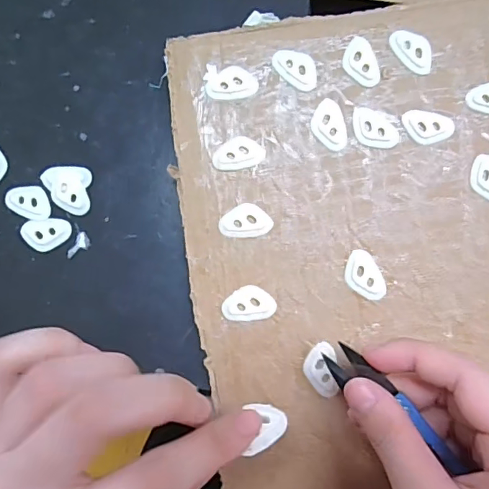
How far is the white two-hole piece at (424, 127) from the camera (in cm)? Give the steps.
Edge pixels: (401, 121), (454, 130)
Real size ≈ 2.7 cm
Size in pixels = √((454 - 401)² + (130 - 121)²) = 54 px
Focal length ≈ 490 px
Distance = focal length · real size / size in pixels = 490 · 2.7 / 54 = 24.5 cm
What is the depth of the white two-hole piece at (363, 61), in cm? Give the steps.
Edge pixels: (352, 38), (374, 86)
Real size ≈ 2.6 cm
Size in pixels = √((374 - 352)² + (86 - 38)²) = 53 px
Distance = focal length · real size / size in pixels = 490 · 2.6 / 53 = 24.0 cm
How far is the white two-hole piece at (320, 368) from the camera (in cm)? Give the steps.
Edge pixels: (323, 341), (327, 398)
Real size ≈ 2.8 cm
Size in pixels = √((327 - 323)² + (398 - 341)²) = 57 px
Distance = focal length · real size / size in pixels = 490 · 2.8 / 57 = 24.1 cm
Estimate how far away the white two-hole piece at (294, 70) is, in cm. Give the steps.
Edge pixels: (273, 56), (316, 85)
Real size ≈ 2.7 cm
Size in pixels = √((316 - 273)² + (85 - 56)²) = 52 px
Distance = focal length · real size / size in pixels = 490 · 2.7 / 52 = 25.4 cm
